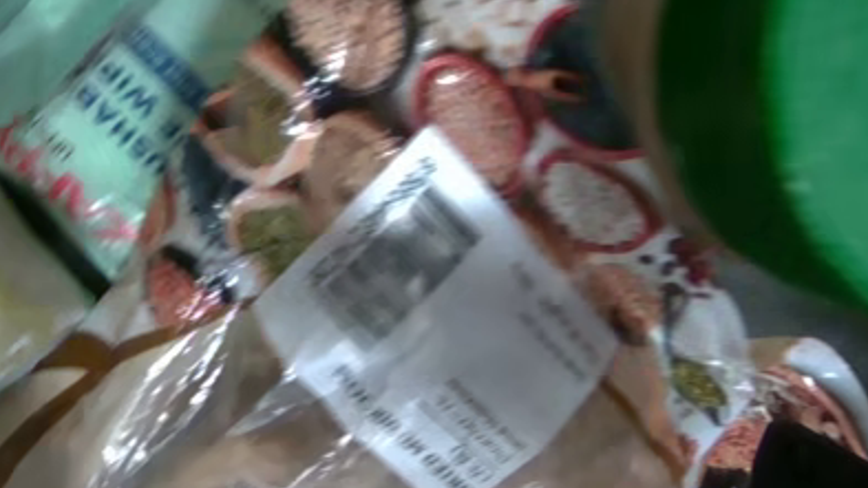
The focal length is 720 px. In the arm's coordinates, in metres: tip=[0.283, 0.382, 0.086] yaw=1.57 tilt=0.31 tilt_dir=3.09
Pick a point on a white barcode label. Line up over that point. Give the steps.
White barcode label: at (442, 336)
Going straight down, the gripper lands at: (327, 415)
Error right in the picture: about 0.017 m
Error up in the picture: about 0.013 m
Picture right, in the arm's axes = (cos(yaw), sin(yaw)) = (cos(1.57), sin(1.57)) = (0.001, 1.000)
Picture up, in the arm's axes = (-sin(yaw), cos(yaw)) = (-1.000, 0.001)
Move = error right * picture right + error up * picture up = 0.017 * (0.001, 1.000) + 0.013 * (-1.000, 0.001) = (-0.013, 0.017) m
Target = tip + move = (0.283, 0.382) + (-0.013, 0.017) = (0.270, 0.399) m
Length of the move = sqrt((-0.013)^2 + 0.017^2) = 0.021 m
Lined up before moving (within 0.02 m)? 0.021 >= 0.02, so no
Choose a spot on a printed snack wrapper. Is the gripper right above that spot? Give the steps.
Printed snack wrapper: at (467, 387)
Going straight down, the gripper lands at: (327, 415)
Error right in the picture: about 0.021 m
Error up in the picture: about 0.005 m
Picture right, in the arm's axes = (cos(yaw), sin(yaw)) = (cos(1.57), sin(1.57)) = (0.001, 1.000)
Picture up, in the arm's axes = (-sin(yaw), cos(yaw)) = (-1.000, 0.001)
Move = error right * picture right + error up * picture up = 0.021 * (0.001, 1.000) + 0.005 * (-1.000, 0.001) = (-0.005, 0.021) m
Target = tip + move = (0.283, 0.382) + (-0.005, 0.021) = (0.278, 0.403) m
Length of the move = sqrt((-0.005)^2 + 0.021^2) = 0.022 m
Lined up (within 0.02 m)? 0.022 >= 0.02, so no
